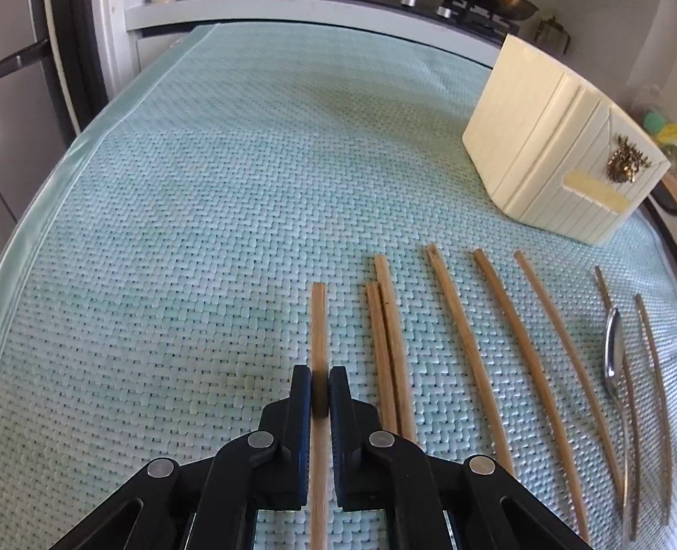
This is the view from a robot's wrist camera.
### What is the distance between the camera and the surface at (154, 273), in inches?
5.8 in

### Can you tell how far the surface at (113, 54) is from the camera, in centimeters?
39.7 cm

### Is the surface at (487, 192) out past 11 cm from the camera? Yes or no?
Yes

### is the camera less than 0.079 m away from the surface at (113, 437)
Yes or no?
No

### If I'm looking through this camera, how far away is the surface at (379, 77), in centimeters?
34.8 cm

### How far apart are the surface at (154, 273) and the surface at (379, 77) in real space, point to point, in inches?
13.7 in

